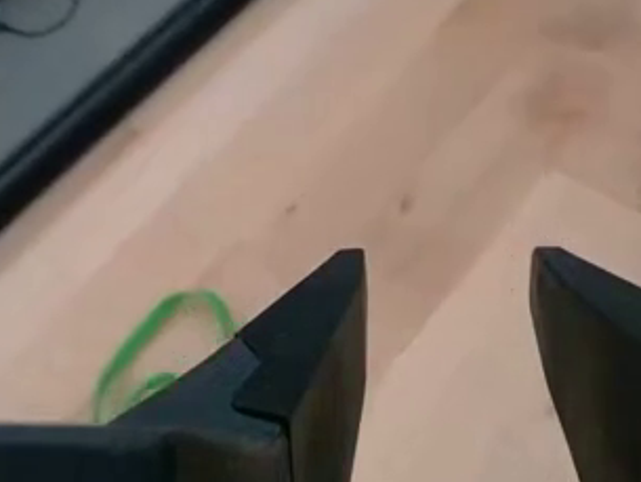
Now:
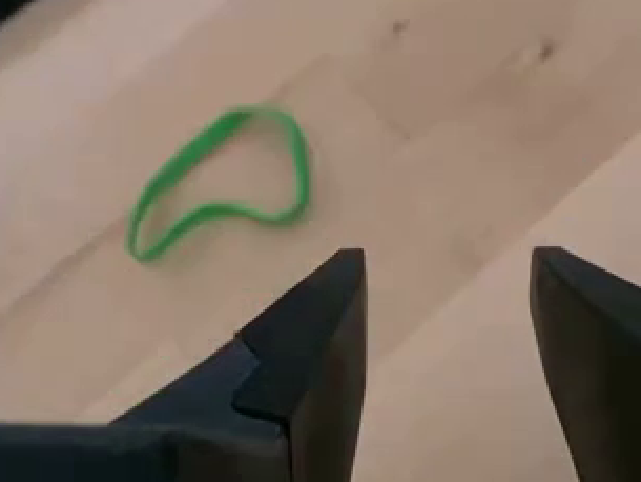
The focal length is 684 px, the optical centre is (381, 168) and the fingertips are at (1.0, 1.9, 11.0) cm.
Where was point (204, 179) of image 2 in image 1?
[151, 357]
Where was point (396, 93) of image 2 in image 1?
[294, 260]
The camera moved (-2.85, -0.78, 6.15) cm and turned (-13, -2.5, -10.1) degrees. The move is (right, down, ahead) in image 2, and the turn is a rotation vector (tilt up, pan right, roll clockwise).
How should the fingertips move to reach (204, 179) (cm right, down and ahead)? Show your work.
In image 1: (151, 357)
Lens distortion: small
Corrected for the turn = (151, 357) rotated by (13, 2.5, 10.1) degrees = (175, 158)
Disparity in x = 175 - 204 = -29 px
Pixels from centre = 175 - 381 = -206 px
Depth = (focal length * move right - pixels from centre * move ahead) / disparity = (684 * (-2.85) - (-206) * 6.15) / (-29) = (-1949.4 - (-1266.9)) / (-29) = -682.5 / (-29) = 23.5 cm
Right of the camera = (x - centre x) * depth / focal length = (204 - 381) * 23.5 / 684 = -6.1 cm
Down from the camera = (y - centre y) * depth / focal length = (179 - 168) * 23.5 / 684 = 0.4 cm
From the fingertips = (right, down, depth) - fingertips = (-6.1, 0.4, 23.5) - (1.0, 1.9, 11.0) = (-7.1, -1.5, 12.5) cm
Between the fingers? no
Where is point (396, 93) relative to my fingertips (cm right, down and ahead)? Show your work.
In image 1: (294, 260)
Lens distortion: small
Corrected for the turn = (294, 260) rotated by (13, 2.5, 10.1) degrees = (323, 91)
Disparity in x = 323 - 396 = -73 px
Pixels from centre = 323 - 381 = -58 px
Depth = (focal length * move right - pixels from centre * move ahead) / disparity = (684 * (-2.85) - (-58) * 6.15) / (-73) = (-1949.4 - (-356.7)) / (-73) = -1592.7 / (-73) = 21.8 cm
Right of the camera = (x - centre x) * depth / focal length = (396 - 381) * 21.8 / 684 = 0.5 cm
Down from the camera = (y - centre y) * depth / focal length = (93 - 168) * 21.8 / 684 = -2.4 cm
From the fingertips = (right, down, depth) - fingertips = (0.5, -2.4, 21.8) - (1.0, 1.9, 11.0) = (-0.5, -4.3, 10.8) cm
Between the fingers? no
